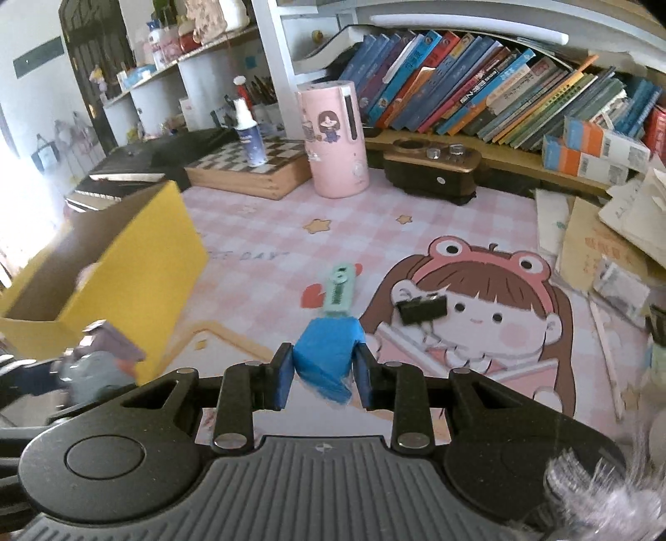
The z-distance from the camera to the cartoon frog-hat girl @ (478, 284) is 0.272 m.
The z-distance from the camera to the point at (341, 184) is 0.422 m.
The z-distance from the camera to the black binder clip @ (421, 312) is 0.249 m.
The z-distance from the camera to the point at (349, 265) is 0.314 m.
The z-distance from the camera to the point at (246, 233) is 0.417 m.
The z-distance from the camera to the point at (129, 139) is 1.119 m.
